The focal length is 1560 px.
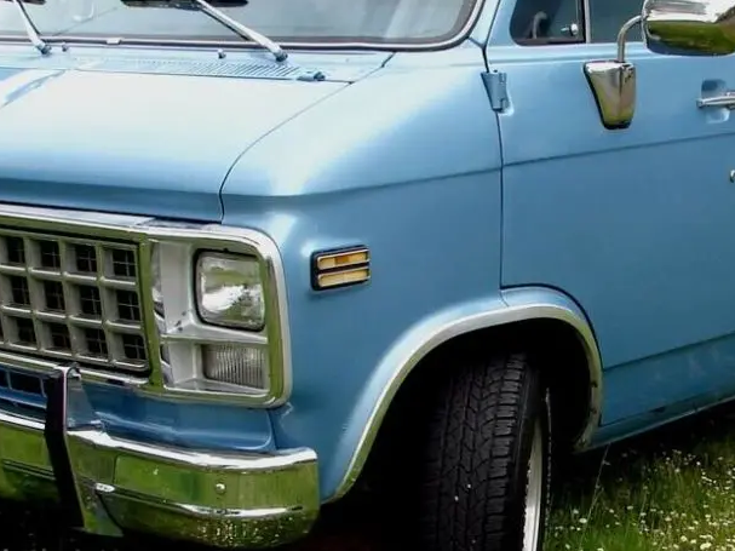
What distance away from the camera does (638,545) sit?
459cm

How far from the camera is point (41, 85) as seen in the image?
157 inches

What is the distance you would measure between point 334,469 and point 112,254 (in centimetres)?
68

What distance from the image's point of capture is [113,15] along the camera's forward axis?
4.41m

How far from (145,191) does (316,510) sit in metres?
0.78

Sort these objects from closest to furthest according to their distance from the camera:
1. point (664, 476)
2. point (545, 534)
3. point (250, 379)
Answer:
point (250, 379), point (545, 534), point (664, 476)

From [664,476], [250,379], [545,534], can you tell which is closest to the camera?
[250,379]

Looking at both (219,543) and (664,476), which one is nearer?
(219,543)

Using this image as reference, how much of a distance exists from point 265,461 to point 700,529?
196cm

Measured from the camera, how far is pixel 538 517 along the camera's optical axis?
4185 mm

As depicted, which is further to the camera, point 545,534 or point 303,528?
point 545,534

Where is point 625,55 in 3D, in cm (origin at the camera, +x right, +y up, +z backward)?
(70, 60, -421)

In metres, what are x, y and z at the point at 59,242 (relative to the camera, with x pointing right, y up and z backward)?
(-0.68, 0.07, -3.51)

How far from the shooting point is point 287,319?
328cm

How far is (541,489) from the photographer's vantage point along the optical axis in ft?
13.7

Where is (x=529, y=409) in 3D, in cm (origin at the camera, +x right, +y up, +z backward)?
(40, -34, -388)

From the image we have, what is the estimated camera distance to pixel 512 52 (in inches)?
155

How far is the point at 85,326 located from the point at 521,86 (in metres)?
1.24

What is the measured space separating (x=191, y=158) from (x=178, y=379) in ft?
1.57

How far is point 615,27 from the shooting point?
4.32 m

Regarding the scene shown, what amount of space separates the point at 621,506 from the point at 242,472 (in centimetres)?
200

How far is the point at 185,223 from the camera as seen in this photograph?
11.0ft

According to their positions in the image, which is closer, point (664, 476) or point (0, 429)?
point (0, 429)
